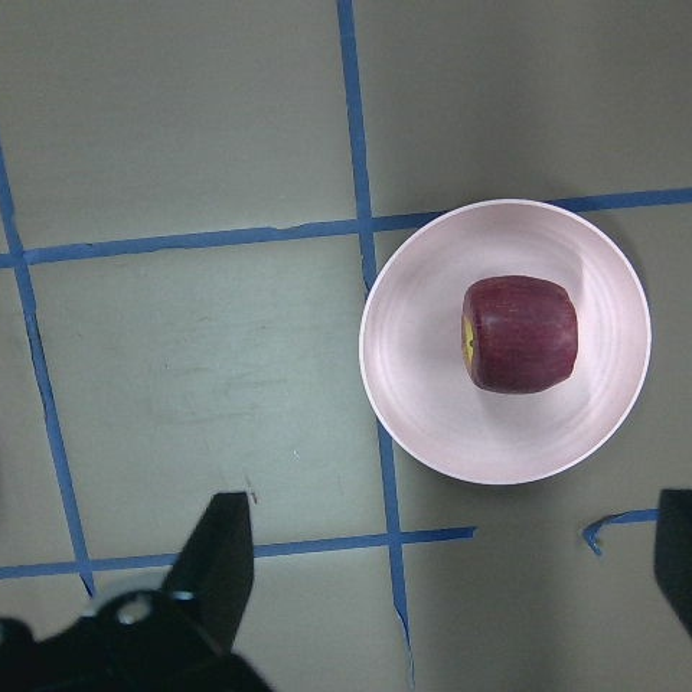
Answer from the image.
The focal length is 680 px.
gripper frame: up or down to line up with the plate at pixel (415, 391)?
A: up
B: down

B: down

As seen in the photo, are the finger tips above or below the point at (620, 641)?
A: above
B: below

A: above

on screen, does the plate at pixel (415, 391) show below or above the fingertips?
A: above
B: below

A: above

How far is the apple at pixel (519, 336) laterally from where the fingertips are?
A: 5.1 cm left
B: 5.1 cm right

B: 5.1 cm right

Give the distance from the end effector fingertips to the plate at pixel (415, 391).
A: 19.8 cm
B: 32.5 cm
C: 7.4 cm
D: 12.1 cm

B: 32.5 cm

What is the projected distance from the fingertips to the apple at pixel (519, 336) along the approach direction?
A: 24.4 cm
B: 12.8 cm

A: 24.4 cm

